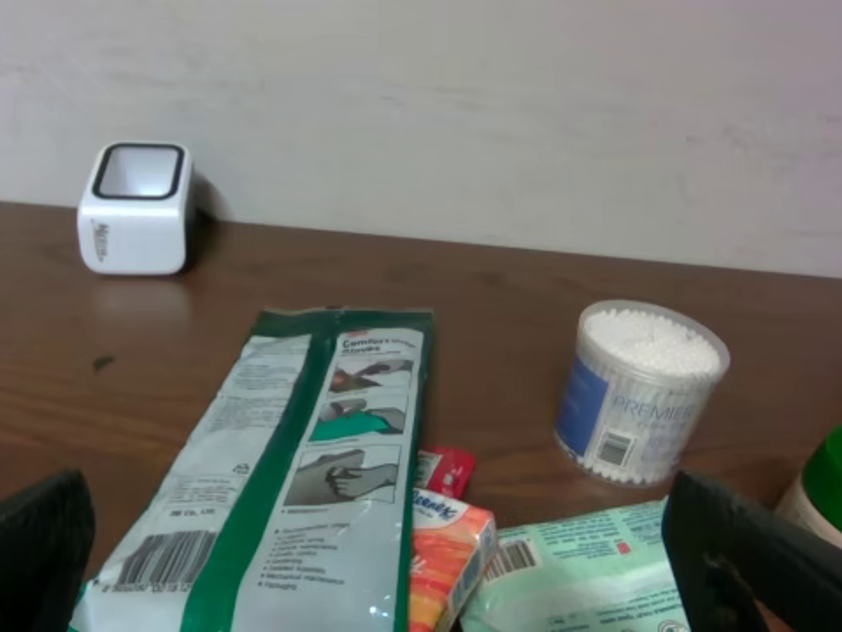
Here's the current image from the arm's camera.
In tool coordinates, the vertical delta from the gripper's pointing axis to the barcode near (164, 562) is 11.3 cm down.
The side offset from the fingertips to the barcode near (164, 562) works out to 8.4 cm to the left.
